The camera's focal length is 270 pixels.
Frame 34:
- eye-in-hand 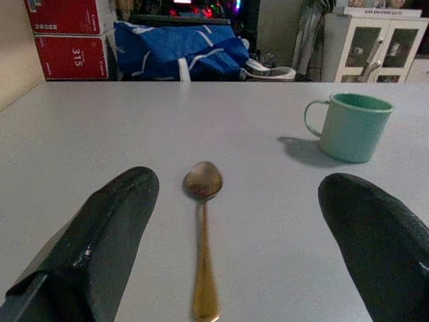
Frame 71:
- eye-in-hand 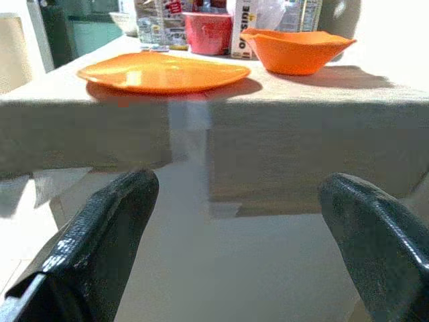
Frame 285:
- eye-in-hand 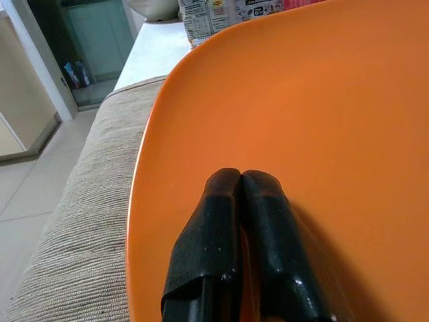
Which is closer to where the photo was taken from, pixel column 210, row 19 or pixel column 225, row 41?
pixel column 225, row 41
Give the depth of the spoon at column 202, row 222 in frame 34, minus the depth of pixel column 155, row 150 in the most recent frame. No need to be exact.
0.12 metres
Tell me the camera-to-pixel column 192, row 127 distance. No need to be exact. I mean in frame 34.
0.46 metres
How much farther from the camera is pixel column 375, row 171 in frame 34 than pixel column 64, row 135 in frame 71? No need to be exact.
0.06 metres
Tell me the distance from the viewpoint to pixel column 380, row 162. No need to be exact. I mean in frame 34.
0.38 metres
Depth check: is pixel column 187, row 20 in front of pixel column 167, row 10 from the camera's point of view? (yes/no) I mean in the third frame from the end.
yes
